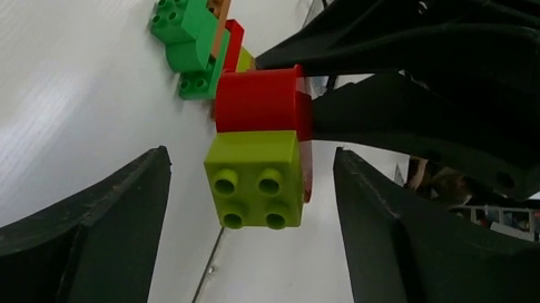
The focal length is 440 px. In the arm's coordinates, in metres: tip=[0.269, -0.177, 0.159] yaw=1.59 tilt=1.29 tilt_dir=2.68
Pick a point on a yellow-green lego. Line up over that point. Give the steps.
Yellow-green lego: at (254, 170)
Going straight down, the gripper lands at: (238, 159)
Error right in the image ≈ 0.004 m
Error up in the image ≈ -0.004 m
Image right, in the arm's axes = (cos(yaw), sin(yaw)) = (cos(1.59), sin(1.59)) = (-0.019, 1.000)
Image up, in the arm's axes = (-sin(yaw), cos(yaw)) = (-1.000, -0.019)
Move = error right * image right + error up * image up = 0.004 * (-0.019, 1.000) + (-0.004) * (-1.000, -0.019) = (0.004, 0.004) m
Goal = tip + move = (0.269, -0.177) + (0.004, 0.004) = (0.273, -0.173) m
Distance to move = sqrt(0.004^2 + 0.004^2) = 0.006 m
Lined up to begin with (within 0.02 m)? 0.006 < 0.02, so yes
